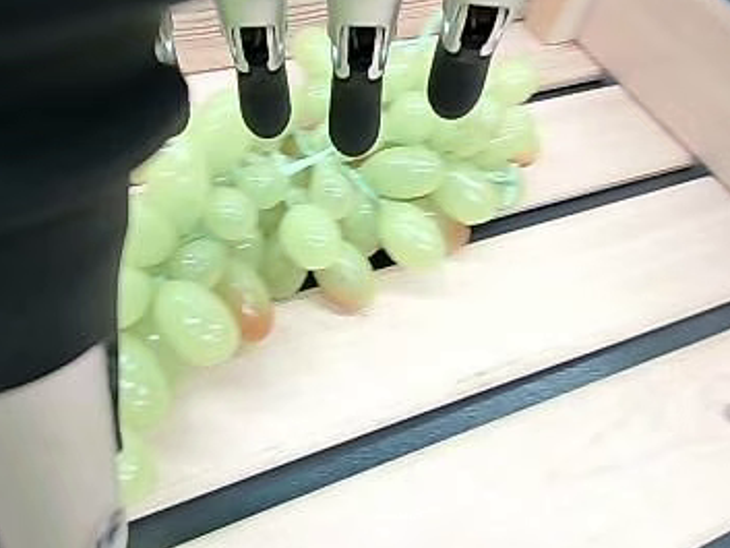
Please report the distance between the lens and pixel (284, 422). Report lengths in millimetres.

226

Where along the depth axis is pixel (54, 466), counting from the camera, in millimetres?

64

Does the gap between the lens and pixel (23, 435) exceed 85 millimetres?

no

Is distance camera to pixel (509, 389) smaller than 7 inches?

no

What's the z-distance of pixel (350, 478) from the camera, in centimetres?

22.1

